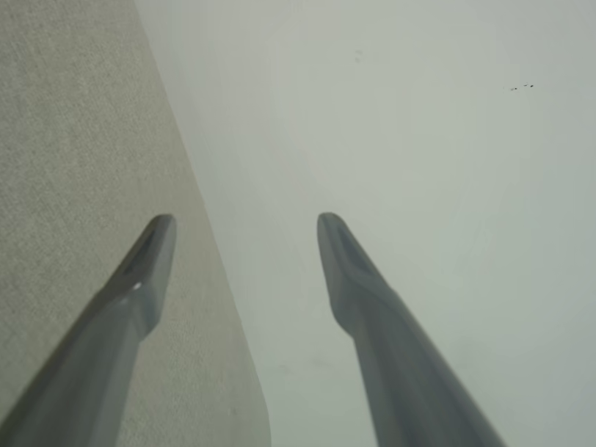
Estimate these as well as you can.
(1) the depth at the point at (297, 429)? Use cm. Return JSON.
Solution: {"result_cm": 110.4}
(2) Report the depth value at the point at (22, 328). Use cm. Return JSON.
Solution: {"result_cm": 15.1}
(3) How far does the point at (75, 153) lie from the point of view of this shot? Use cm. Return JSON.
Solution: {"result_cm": 19.4}
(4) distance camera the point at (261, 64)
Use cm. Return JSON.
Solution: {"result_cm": 55.5}
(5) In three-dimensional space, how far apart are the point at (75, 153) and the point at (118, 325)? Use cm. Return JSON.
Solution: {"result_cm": 16.6}
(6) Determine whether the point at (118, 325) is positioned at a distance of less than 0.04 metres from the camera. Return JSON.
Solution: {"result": false}
